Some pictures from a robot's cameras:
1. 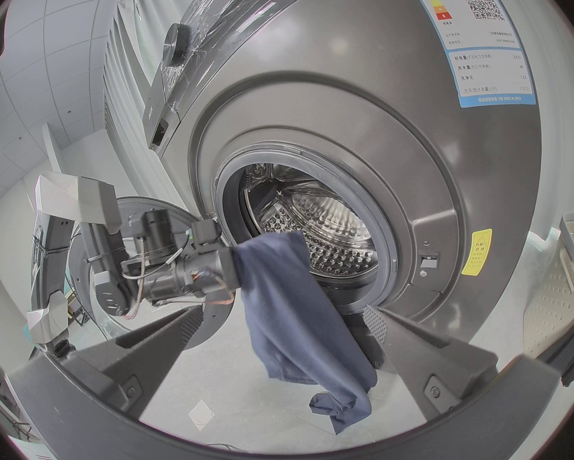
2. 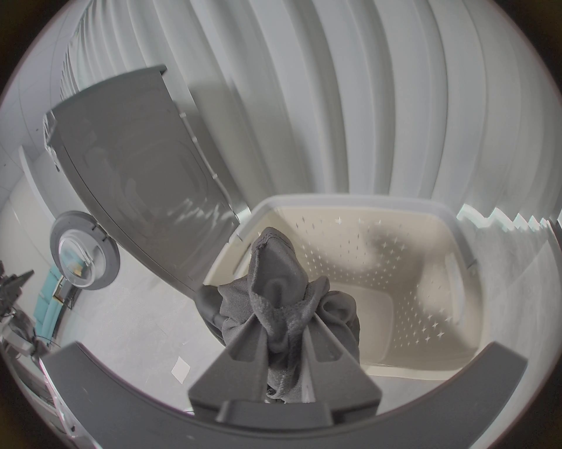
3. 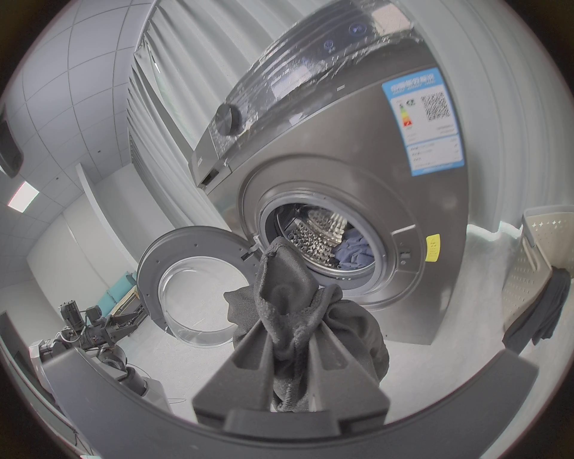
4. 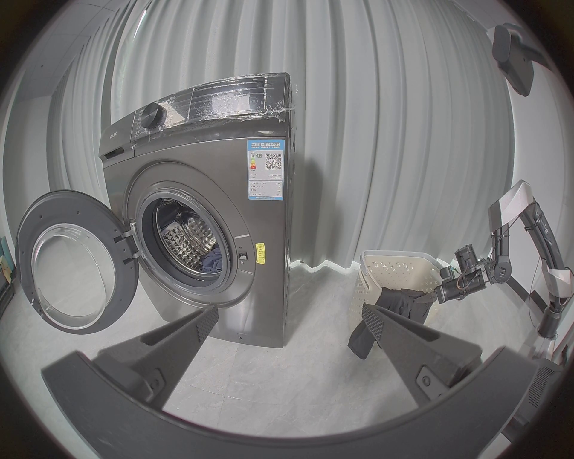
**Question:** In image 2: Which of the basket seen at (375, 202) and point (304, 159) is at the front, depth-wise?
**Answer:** The basket seen at (375, 202)

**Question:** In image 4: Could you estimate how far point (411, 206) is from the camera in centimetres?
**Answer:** 81.6 cm

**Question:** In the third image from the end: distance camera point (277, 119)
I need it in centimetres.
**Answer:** 51.5 cm

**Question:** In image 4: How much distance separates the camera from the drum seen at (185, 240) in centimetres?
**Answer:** 66.5 cm

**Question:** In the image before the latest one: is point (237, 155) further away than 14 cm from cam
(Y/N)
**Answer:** Y

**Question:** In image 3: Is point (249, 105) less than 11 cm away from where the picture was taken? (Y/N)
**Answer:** N

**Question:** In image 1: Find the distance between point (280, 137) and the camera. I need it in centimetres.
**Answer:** 16.4 cm

